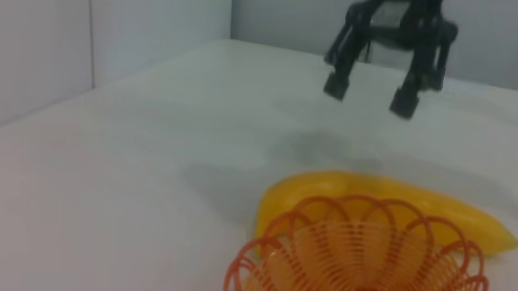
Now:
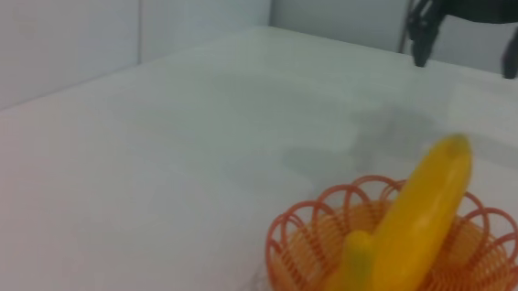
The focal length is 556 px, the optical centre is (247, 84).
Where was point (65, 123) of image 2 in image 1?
[9, 162]
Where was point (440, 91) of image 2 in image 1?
hidden
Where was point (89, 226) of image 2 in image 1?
[37, 288]
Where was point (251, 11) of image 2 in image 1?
[210, 23]
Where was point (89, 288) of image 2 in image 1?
out of view
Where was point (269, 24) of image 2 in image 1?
[230, 35]
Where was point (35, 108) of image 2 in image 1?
out of view
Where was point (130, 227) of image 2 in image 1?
[85, 286]
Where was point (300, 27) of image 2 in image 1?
[262, 38]
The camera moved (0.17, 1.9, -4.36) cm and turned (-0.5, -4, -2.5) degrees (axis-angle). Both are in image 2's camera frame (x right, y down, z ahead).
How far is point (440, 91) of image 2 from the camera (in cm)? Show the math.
Match in image 1: hidden, so can't triangulate
Estimated depth ~ 80.4 cm
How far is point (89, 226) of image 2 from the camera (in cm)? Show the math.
Match in image 1: (37, 288)
Lens distortion: small
Without the rotation = (37, 288) rotated by (0.5, 4, 2.5) degrees = (73, 269)
Parallax in y = 269 - 226 = 43 px
Pixels from centre = 269 - 84 = 185 px
Depth = (focal length * move down - pixels from centre * move ahead) / parallax = (556 * 1.9 - 185 * (-4.36)) / 43 = (1056.4 - (-806.6)) / 43 = 1863 / 43 = 43.3 cm
